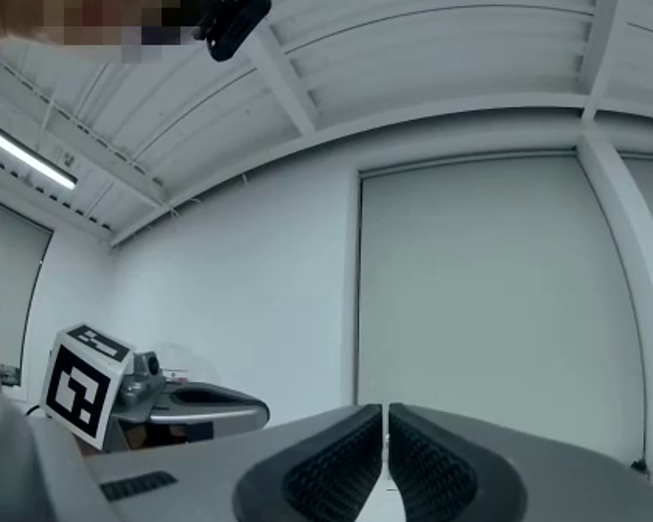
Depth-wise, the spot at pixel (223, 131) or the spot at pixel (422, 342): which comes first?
The spot at pixel (422, 342)
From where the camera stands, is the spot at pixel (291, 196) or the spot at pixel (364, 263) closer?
The spot at pixel (364, 263)
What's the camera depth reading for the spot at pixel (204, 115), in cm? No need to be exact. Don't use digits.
One hundred fifty-three centimetres
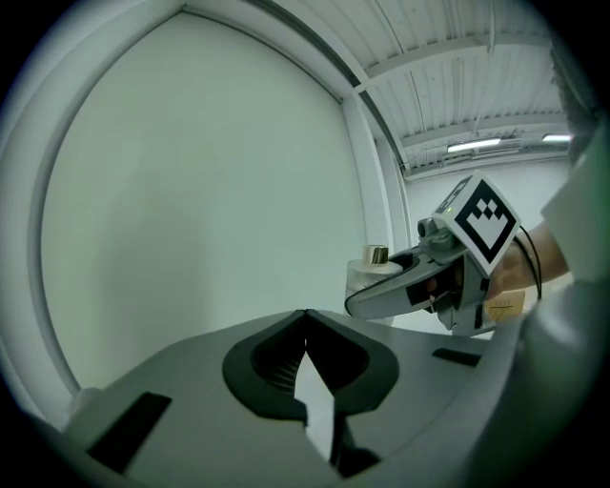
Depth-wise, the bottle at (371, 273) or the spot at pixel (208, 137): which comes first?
The bottle at (371, 273)
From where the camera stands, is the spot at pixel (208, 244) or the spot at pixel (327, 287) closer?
The spot at pixel (208, 244)
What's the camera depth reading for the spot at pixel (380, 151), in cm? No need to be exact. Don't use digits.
One hundred sixty-nine centimetres
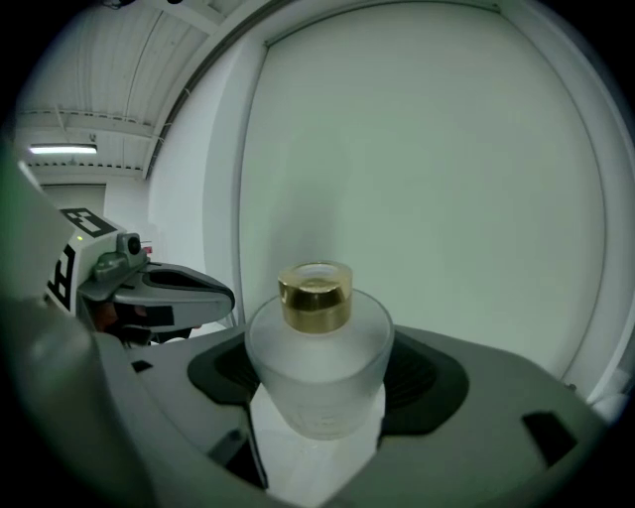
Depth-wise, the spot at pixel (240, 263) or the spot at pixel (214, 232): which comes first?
The spot at pixel (214, 232)
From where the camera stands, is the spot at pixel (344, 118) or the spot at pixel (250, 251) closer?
The spot at pixel (344, 118)
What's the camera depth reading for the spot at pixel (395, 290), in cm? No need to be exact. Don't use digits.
Thirty-five centimetres
